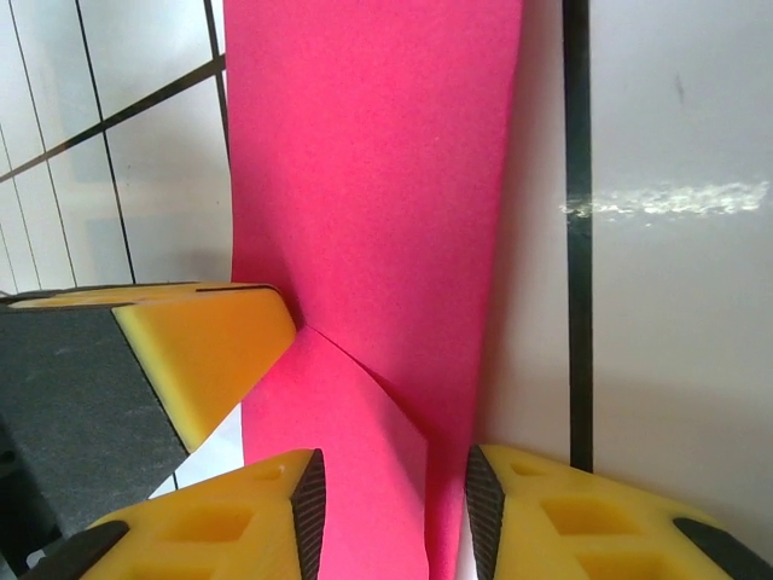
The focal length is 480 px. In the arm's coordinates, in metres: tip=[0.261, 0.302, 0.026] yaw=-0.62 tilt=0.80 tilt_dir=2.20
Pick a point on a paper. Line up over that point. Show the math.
Paper: pixel (375, 181)
Going straight down, the gripper lands at: (434, 447)
Gap right in the image ≈ -0.015 m
Gap up in the image ≈ 0.054 m
Image right, in the arm's axes = (cos(yaw), sin(yaw)) = (cos(-0.62), sin(-0.62)) = (0.814, -0.581)
Image up, in the arm's axes = (-sin(yaw), cos(yaw)) = (0.581, 0.814)
Move = gap right × image right + gap up × image up = -0.015 × (0.814, -0.581) + 0.054 × (0.581, 0.814) = (0.019, 0.053) m
New position = tip + move = (0.261, 0.302) + (0.019, 0.053) = (0.280, 0.355) m
Distance to move = √(0.019² + 0.053²) = 0.056 m
Lined up before the move (within 0.02 m)? 0.056 ≥ 0.02, so no
